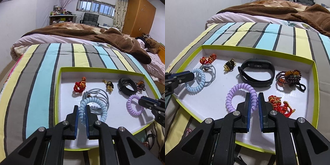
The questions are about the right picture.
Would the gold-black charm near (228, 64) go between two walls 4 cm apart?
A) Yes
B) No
A
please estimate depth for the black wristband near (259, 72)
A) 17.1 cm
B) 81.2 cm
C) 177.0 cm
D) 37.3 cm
A
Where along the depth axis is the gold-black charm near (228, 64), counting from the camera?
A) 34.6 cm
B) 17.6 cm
B
